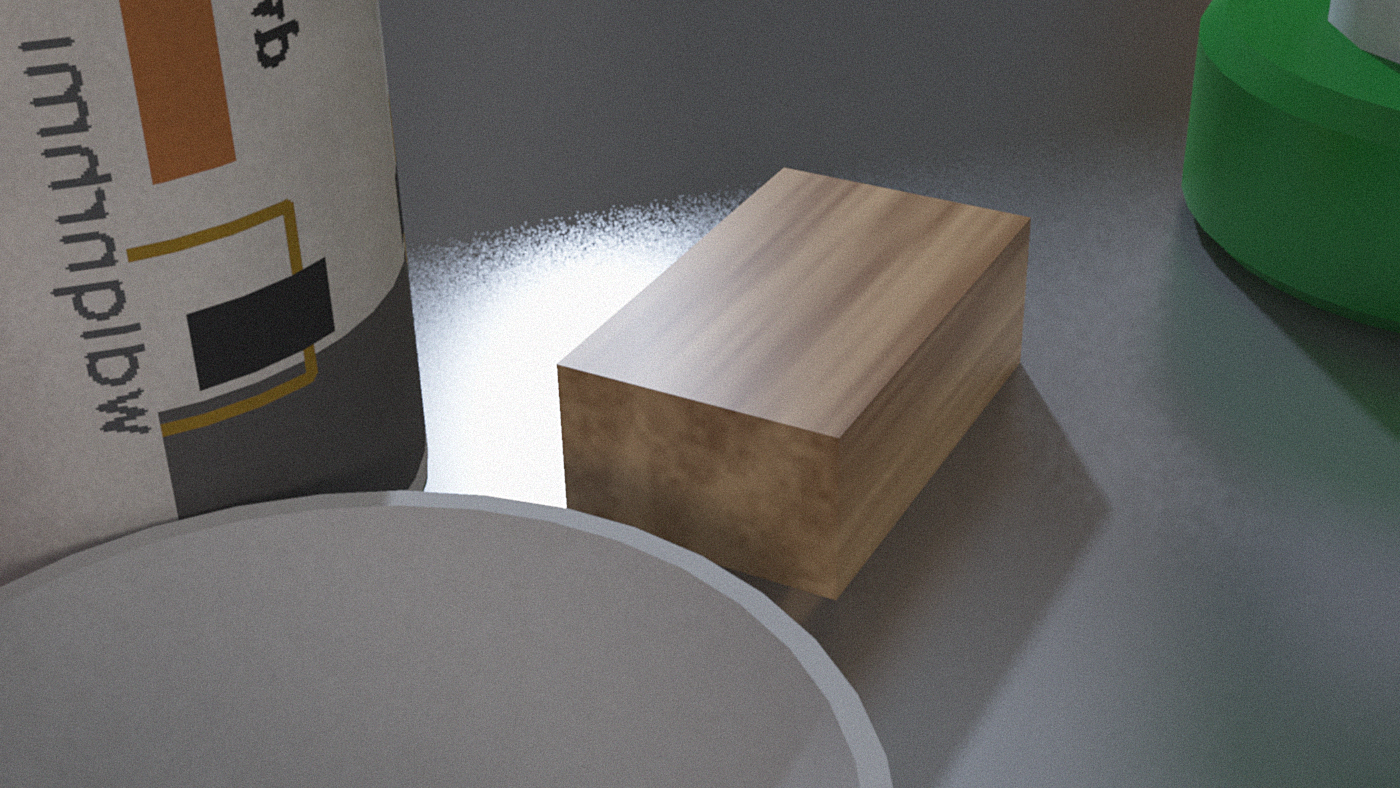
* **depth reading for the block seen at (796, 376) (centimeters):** 24.2
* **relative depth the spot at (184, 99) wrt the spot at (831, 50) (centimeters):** -20.0
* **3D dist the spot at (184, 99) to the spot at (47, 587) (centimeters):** 5.4
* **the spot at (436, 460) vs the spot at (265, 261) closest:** spot at (265, 261)
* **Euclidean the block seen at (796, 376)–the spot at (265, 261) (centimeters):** 6.7
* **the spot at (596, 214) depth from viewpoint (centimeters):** 33.7
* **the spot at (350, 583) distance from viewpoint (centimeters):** 22.0
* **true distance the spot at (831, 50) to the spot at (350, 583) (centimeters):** 21.2
